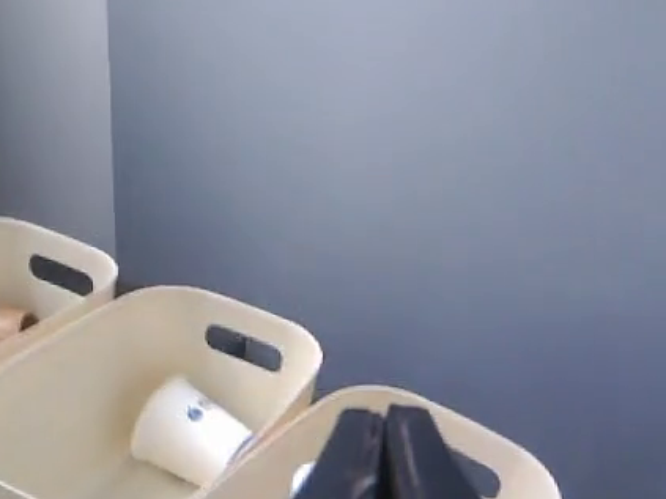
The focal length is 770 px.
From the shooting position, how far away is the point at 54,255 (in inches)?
28.58

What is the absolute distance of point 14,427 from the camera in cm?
56.8

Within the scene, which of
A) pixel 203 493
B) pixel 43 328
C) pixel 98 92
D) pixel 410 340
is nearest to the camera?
pixel 203 493

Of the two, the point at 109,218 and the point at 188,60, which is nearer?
the point at 188,60

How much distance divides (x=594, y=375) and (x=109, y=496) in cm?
56.3

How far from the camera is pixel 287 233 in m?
1.12

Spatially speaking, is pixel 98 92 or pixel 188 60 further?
pixel 98 92

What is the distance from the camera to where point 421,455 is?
0.322 feet

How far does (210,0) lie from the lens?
3.448 feet

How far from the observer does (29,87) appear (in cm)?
136.3

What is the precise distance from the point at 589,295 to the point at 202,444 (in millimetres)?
484

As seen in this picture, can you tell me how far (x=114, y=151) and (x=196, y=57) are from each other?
0.26 meters

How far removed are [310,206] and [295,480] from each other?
0.59m

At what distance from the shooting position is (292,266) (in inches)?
44.59

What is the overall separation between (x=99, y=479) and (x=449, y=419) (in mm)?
296

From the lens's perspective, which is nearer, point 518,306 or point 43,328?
point 43,328

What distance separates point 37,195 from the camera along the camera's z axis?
57.55 inches

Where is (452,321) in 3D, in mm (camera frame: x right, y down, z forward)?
(156, 95, 1001)

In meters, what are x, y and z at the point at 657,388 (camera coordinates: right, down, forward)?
(0.374, 0.160, 0.873)

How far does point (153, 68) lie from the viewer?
1156mm

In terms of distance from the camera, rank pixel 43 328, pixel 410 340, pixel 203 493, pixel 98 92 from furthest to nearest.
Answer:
pixel 98 92
pixel 410 340
pixel 43 328
pixel 203 493

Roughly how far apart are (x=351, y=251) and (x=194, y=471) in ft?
1.58

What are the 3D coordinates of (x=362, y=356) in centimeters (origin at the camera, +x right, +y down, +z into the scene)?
(4.3, 15.4, 111.4)
